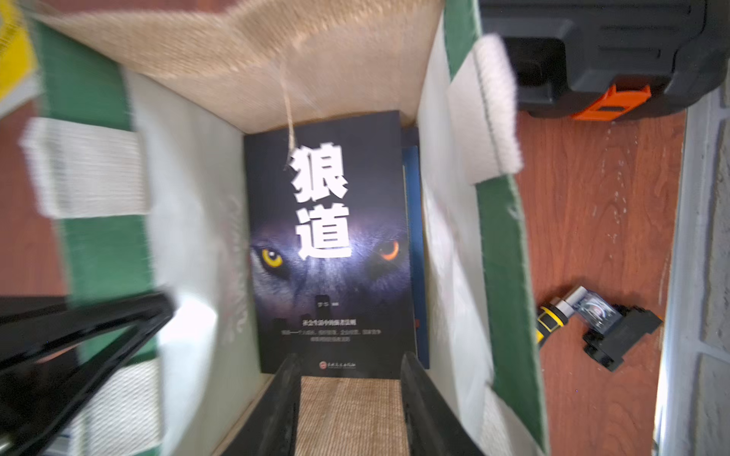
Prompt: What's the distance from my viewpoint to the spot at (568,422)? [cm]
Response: Somewhere near 30.0 cm.

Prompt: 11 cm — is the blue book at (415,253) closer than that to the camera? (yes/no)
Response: no

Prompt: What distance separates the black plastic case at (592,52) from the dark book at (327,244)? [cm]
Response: About 26.6 cm.

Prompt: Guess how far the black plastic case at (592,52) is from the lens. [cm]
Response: About 21.2 cm.

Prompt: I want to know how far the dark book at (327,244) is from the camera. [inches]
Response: 8.7 in or so.

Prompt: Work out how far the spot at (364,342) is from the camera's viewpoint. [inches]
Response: 8.7 in, roughly.

